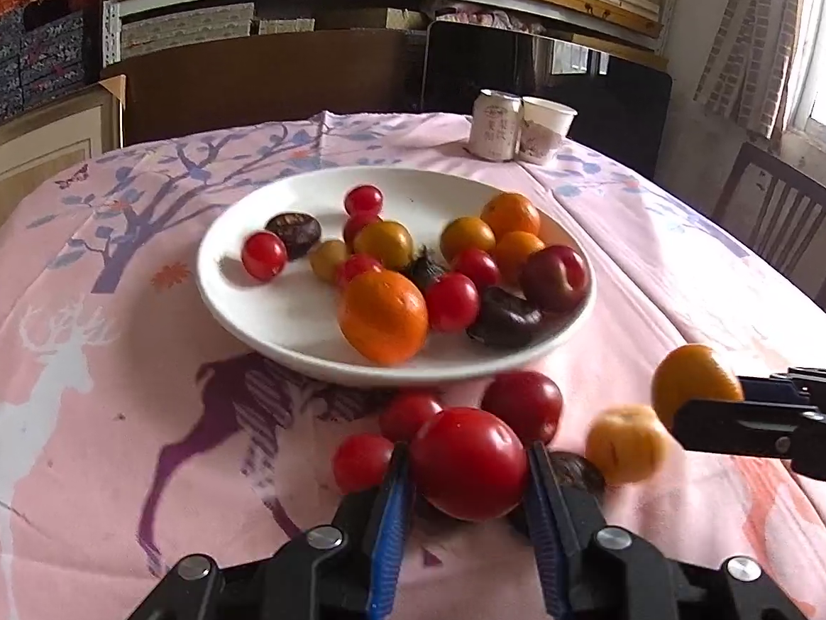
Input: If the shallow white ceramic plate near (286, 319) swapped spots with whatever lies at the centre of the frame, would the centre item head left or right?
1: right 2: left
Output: 2
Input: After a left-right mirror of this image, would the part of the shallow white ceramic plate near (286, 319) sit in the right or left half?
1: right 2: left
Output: 1
